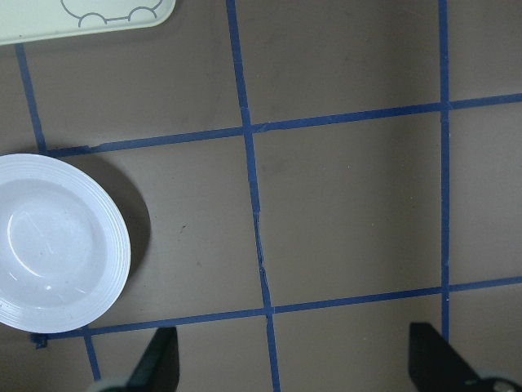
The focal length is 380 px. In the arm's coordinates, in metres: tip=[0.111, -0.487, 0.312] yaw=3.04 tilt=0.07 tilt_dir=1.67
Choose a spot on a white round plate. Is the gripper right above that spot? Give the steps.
White round plate: at (66, 244)
Where the gripper would land: (269, 201)
Error right in the picture: about -0.254 m
Error up in the picture: about -0.049 m
Picture right, in the arm's axes = (cos(yaw), sin(yaw)) = (cos(3.04), sin(3.04)) = (-0.995, 0.101)
Picture up, in the arm's axes = (-sin(yaw), cos(yaw)) = (-0.101, -0.995)
Move = error right * picture right + error up * picture up = -0.254 * (-0.995, 0.101) + (-0.049) * (-0.101, -0.995) = (0.258, 0.023) m
Goal = tip + move = (0.111, -0.487) + (0.258, 0.023) = (0.369, -0.464) m
Length of the move = sqrt(0.258^2 + 0.023^2) = 0.259 m
Lined up (within 0.02 m)? 0.259 >= 0.02, so no
